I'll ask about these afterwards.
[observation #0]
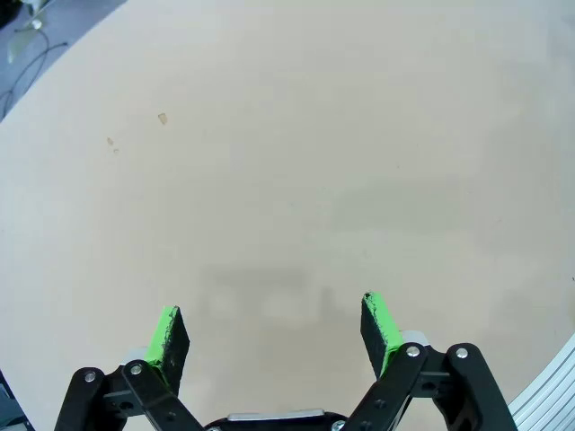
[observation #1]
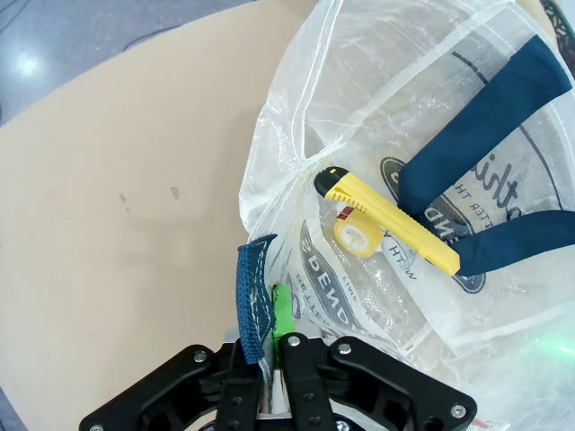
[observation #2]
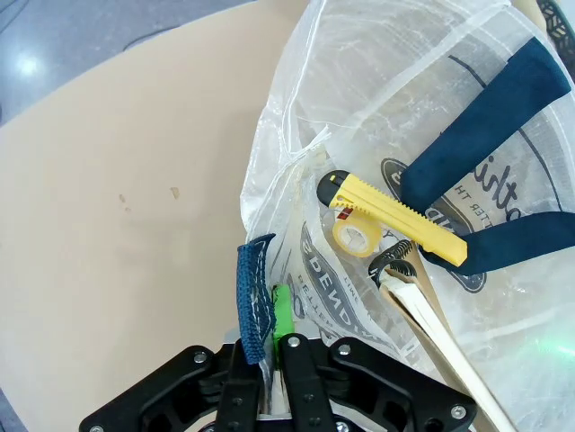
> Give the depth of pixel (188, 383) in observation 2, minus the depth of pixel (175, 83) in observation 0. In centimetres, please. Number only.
-18.4
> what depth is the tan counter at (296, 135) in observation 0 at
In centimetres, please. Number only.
25.7
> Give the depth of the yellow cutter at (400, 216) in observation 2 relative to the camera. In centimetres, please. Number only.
22.9
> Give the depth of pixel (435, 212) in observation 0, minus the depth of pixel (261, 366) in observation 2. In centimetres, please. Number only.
14.4
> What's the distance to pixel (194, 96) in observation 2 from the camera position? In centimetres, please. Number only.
33.2
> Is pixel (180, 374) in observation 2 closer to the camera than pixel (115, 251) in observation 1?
Yes
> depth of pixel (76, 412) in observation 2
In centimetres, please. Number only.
29.4
